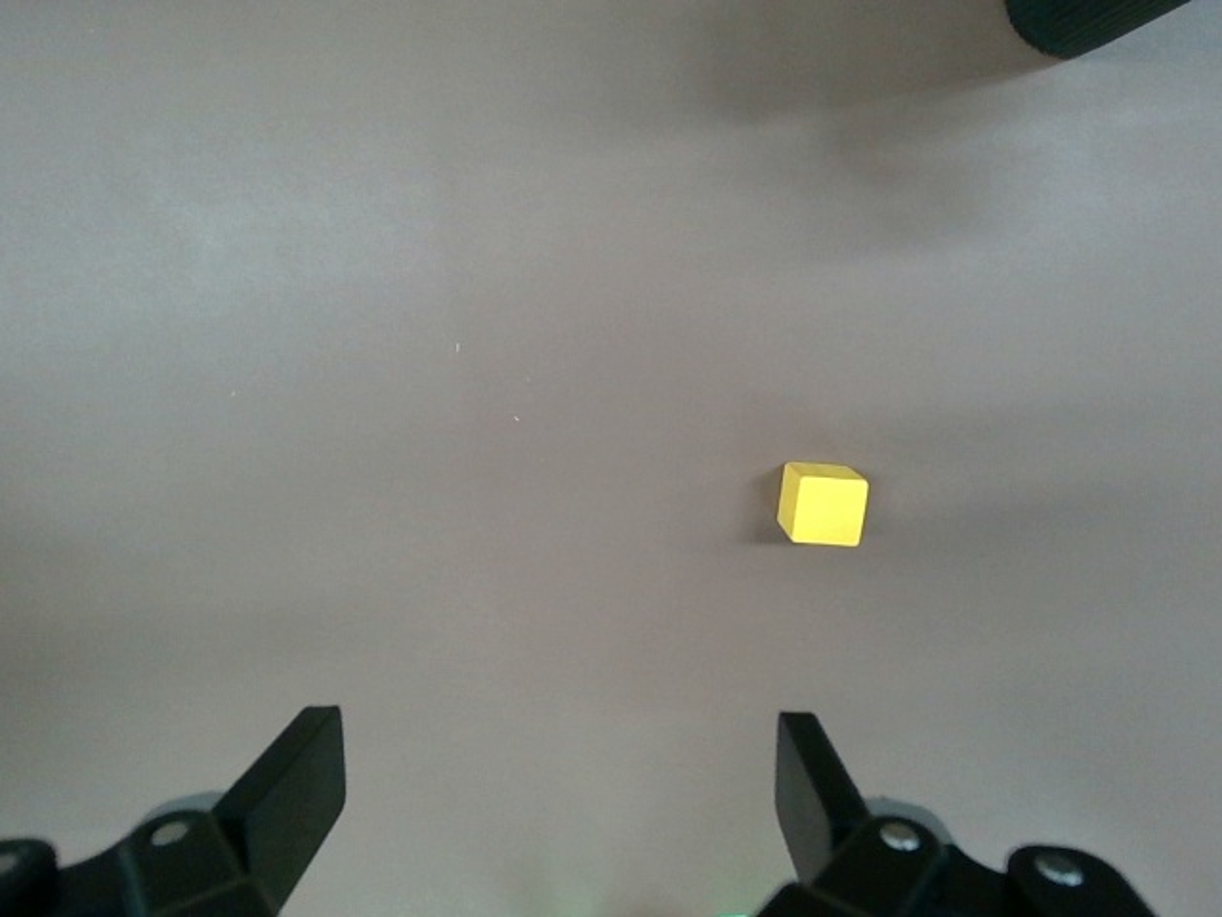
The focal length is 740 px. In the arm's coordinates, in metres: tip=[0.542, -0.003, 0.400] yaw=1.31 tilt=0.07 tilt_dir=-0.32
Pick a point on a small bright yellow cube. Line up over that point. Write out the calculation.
Small bright yellow cube: at (821, 511)
Spot straight below the gripper: (598, 441)
Offset right in the image ≈ 0.154 m
Offset up in the image ≈ -0.042 m
Image right, in the arm's axes = (cos(yaw), sin(yaw)) = (cos(1.31), sin(1.31)) = (0.258, 0.966)
Image up, in the arm's axes = (-sin(yaw), cos(yaw)) = (-0.966, 0.258)
Move = offset right · image right + offset up · image up = 0.154 · (0.258, 0.966) + (-0.042) · (-0.966, 0.258) = (0.080, 0.138) m
New position = tip + move = (0.542, -0.003) + (0.080, 0.138) = (0.622, 0.135) m
Distance to move = √(0.080² + 0.138²) = 0.160 m
Lined up before the move (within 0.02 m)? 0.160 ≥ 0.02, so no
